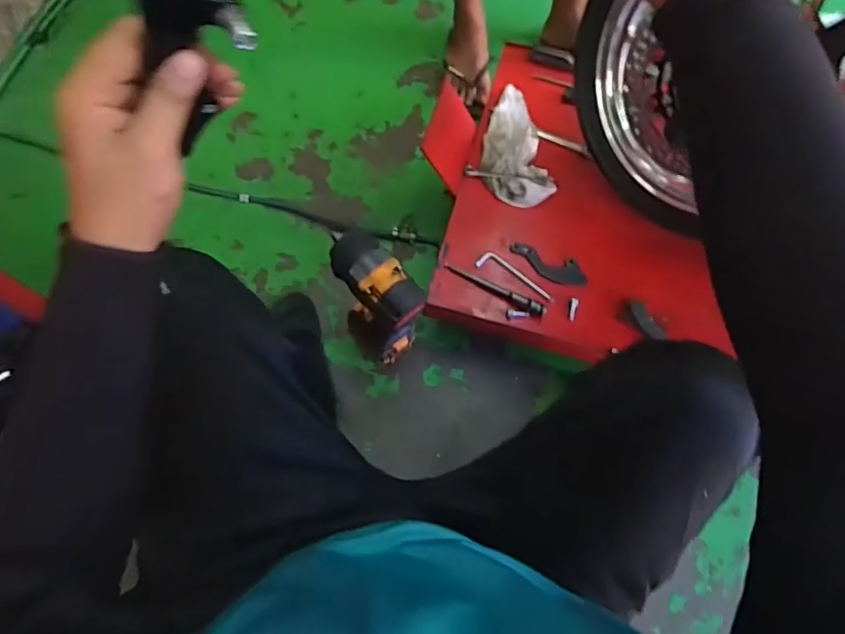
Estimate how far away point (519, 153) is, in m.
0.976
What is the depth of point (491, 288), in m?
0.881
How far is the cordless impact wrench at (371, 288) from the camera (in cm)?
88.6
